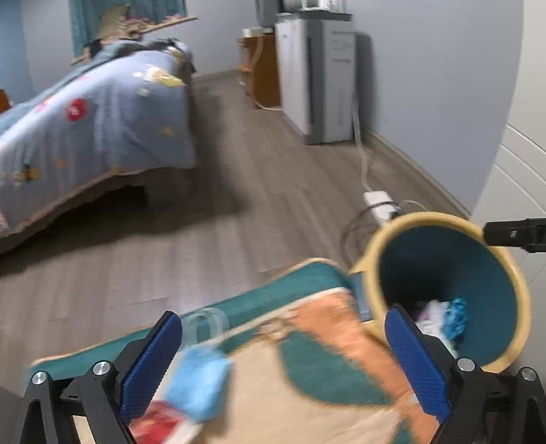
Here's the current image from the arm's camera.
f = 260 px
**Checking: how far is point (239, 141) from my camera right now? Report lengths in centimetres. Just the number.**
121.5

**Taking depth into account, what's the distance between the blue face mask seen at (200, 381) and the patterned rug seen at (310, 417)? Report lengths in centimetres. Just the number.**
11.4

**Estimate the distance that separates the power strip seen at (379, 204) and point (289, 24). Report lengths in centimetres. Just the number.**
82.9

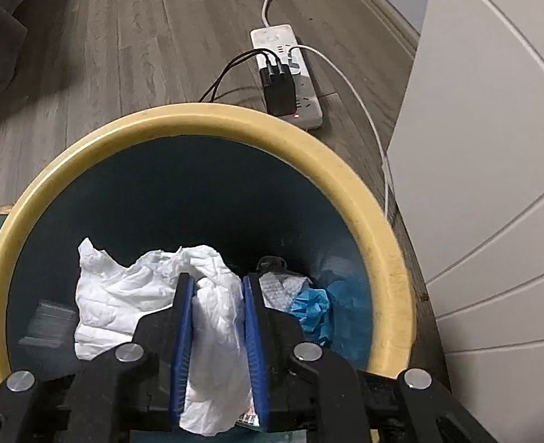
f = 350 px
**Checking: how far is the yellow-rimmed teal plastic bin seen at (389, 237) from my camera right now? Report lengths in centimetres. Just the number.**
16.9

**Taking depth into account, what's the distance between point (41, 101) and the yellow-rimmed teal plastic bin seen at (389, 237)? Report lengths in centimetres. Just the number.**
74.4

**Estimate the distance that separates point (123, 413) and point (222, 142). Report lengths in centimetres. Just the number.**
18.0

